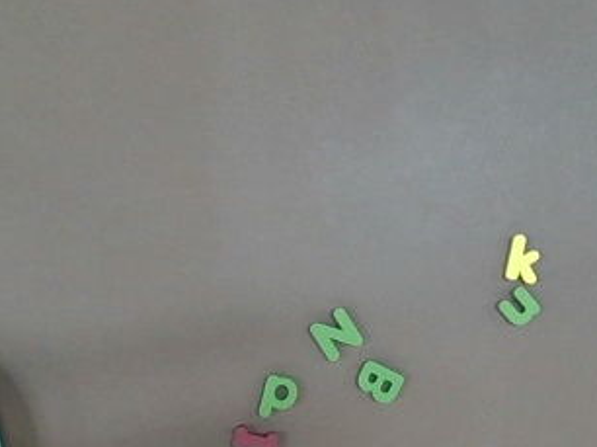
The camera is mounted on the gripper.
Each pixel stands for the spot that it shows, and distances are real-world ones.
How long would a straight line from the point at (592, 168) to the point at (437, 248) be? 12.6 cm
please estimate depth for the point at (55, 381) 56.1 cm
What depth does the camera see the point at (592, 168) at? 54.9 cm
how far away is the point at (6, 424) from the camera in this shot 56.2 cm
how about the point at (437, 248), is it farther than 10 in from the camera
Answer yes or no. Yes
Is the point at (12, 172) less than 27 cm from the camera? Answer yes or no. No
